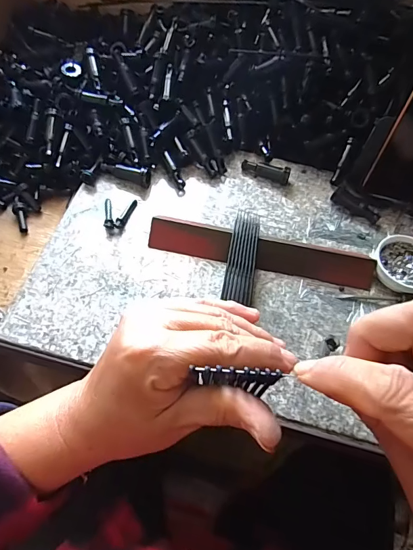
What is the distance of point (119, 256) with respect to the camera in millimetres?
457

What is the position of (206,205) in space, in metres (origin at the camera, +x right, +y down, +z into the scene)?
(-0.001, -0.093, 0.519)

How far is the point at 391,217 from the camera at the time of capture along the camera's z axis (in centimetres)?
52.4

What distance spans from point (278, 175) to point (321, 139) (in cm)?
8.2

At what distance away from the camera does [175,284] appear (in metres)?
0.440

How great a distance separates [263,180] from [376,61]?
0.219 metres

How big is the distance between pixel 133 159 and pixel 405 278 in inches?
14.37

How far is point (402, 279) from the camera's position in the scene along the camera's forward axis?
1.481 feet

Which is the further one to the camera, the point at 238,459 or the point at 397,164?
the point at 238,459

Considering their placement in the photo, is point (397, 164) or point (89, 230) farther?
point (397, 164)

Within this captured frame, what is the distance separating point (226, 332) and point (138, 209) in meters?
0.345

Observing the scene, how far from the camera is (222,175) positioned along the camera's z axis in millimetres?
538

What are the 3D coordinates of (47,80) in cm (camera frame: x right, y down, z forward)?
(-22.0, -26.9, 53.8)

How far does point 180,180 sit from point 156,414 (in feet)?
1.253

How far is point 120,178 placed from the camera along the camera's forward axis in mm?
521

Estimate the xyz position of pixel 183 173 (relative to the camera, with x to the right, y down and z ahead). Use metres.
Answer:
(-0.032, -0.142, 0.546)

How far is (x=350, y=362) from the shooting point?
0.148 meters

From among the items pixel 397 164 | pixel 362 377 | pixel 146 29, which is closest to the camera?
pixel 362 377

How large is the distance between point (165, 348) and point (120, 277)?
0.278m

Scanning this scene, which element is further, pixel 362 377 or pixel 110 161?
pixel 110 161

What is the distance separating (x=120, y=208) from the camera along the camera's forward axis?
49.1cm

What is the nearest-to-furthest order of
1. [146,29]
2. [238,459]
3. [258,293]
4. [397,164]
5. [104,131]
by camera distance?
[258,293], [104,131], [146,29], [397,164], [238,459]

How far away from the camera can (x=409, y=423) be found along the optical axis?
0.127m
